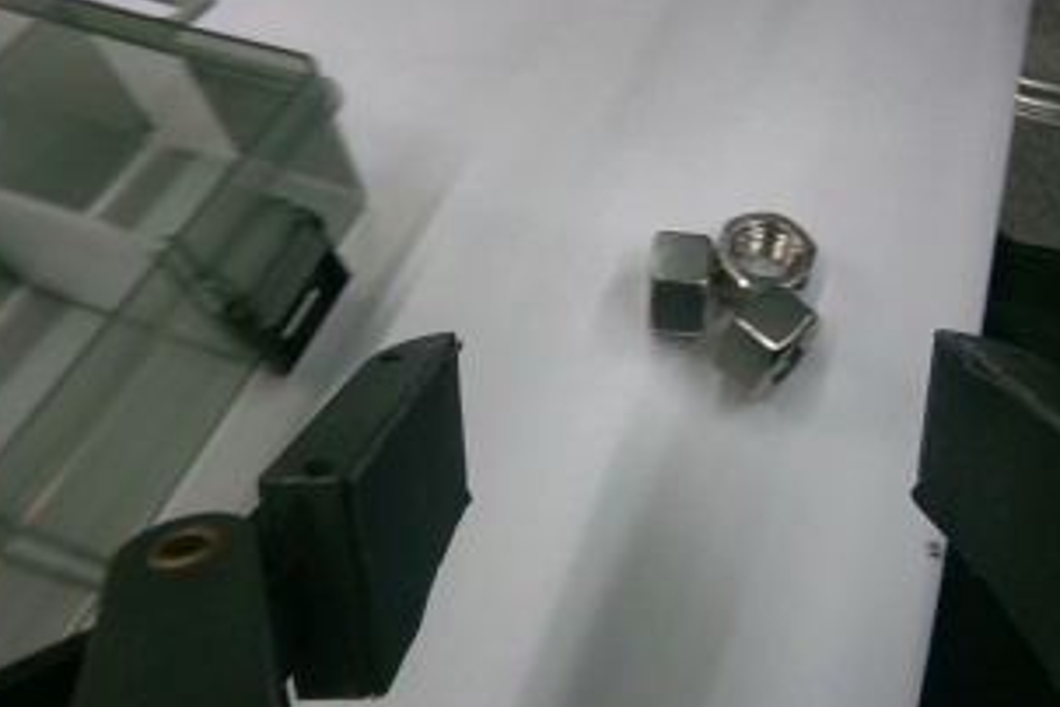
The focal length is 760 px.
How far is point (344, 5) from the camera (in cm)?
22.6
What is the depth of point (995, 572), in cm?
8.2
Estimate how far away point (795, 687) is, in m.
0.133
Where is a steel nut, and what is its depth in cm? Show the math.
Pixel: (767, 334)
Opposite edges: (729, 376), (803, 302)
Apparent size = √((803 - 729)² + (376 - 302)²) = 105 px
True size ≈ 2.1 cm
Depth = focal length · true size / apparent size = 760 · 2.1 / 105 = 15.2 cm
